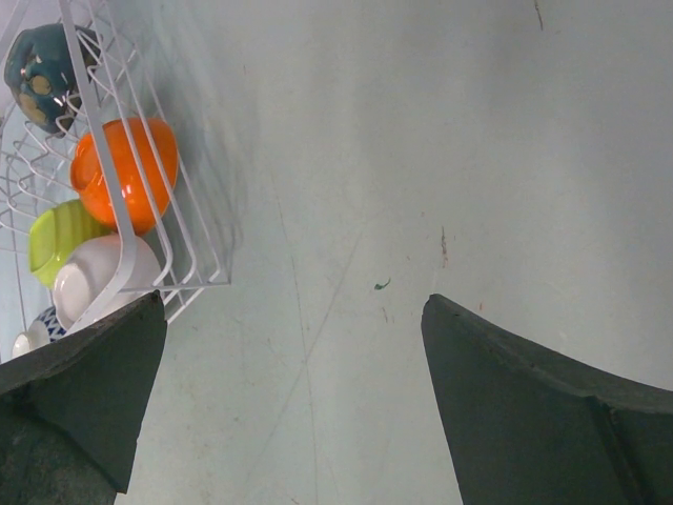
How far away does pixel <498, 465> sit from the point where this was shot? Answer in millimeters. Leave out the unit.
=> 98
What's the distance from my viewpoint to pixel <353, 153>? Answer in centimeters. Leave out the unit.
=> 32.1
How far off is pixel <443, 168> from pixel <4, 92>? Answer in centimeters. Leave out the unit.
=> 82.7
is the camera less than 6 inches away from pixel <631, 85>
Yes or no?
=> no
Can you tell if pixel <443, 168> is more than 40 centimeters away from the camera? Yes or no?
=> no
